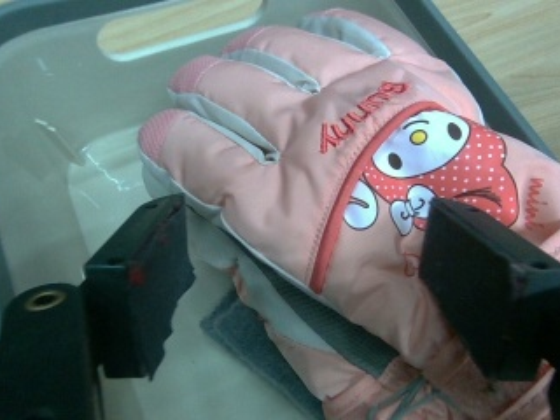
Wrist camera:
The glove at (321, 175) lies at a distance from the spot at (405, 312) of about 1.6 inches.
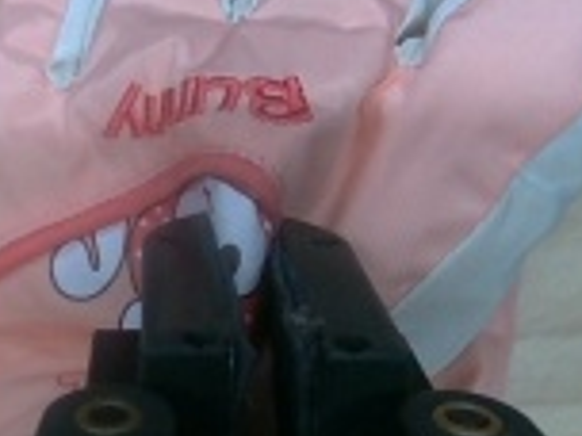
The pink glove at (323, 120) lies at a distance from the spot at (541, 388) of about 2.8 inches.
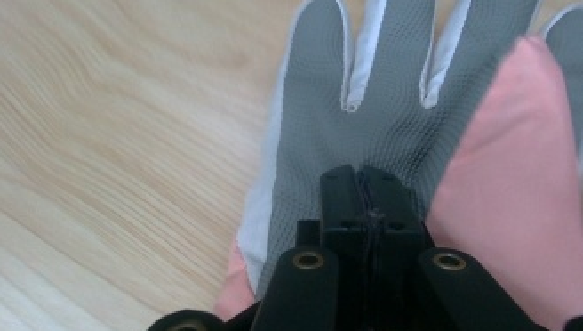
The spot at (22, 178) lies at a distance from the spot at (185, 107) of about 2.7 inches.
